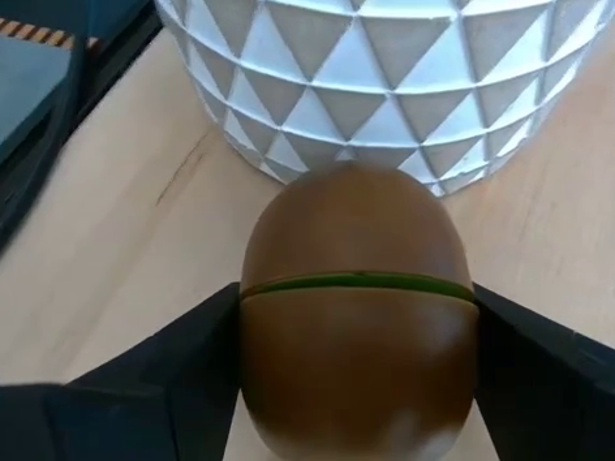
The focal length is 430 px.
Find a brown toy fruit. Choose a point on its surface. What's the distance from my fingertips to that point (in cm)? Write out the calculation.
Where the fingertips would meet: at (358, 303), depth: about 10.9 cm
Brown toy fruit: at (361, 311), depth: about 7.6 cm
Ahead = object depth - fingertip depth = 7.6 - 10.9 = -3.3 cm
Right of the fingertips: about -0.3 cm
Down from the fingertips: about -0.4 cm
Total distance = sqrt(ahead^2 + right^2 + down^2) = sqrt((-3.3)^2 + (-0.3)^2 + (-0.4)^2) = 3.3 cm
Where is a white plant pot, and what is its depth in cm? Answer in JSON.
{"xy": [407, 81], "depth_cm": 8.6}
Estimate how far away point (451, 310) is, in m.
0.081
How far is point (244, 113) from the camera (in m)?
0.107
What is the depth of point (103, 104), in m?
0.166
